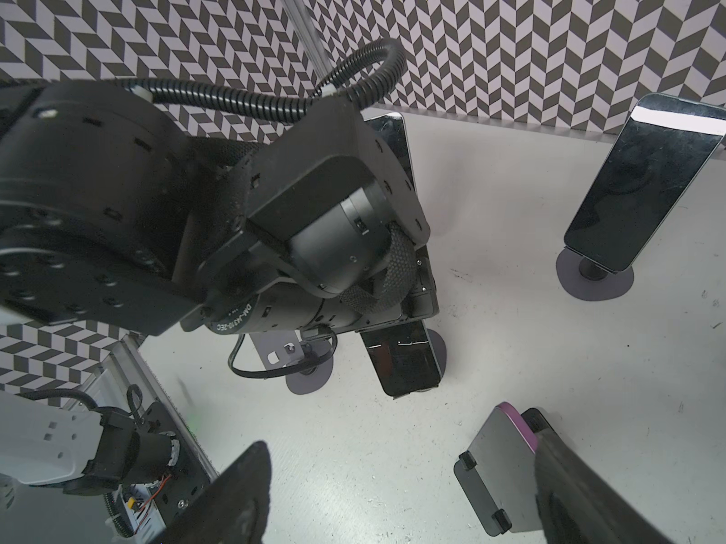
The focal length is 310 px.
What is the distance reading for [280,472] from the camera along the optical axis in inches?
16.11

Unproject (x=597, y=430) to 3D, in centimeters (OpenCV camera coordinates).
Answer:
(24.3, 15.4, 28.3)

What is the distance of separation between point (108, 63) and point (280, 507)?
692 millimetres

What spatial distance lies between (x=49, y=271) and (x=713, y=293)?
20.50 inches

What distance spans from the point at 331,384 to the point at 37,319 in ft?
1.152

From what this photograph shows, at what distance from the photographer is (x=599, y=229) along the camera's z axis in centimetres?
29.9

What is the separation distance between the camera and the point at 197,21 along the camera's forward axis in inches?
24.36

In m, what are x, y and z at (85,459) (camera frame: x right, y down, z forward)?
(-0.308, 0.198, 0.364)

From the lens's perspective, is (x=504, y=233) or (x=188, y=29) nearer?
(x=504, y=233)

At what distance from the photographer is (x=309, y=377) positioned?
1.503 feet

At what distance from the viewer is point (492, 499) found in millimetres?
279

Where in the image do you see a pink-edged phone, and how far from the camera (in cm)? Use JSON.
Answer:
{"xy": [505, 470], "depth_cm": 22.1}

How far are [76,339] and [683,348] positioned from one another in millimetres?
969

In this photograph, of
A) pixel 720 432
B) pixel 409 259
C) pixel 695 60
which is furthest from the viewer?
pixel 695 60

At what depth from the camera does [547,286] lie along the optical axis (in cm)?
37.3

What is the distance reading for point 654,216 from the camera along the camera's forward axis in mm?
260

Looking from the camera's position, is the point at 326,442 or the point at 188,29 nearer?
the point at 326,442

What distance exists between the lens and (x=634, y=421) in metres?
0.274
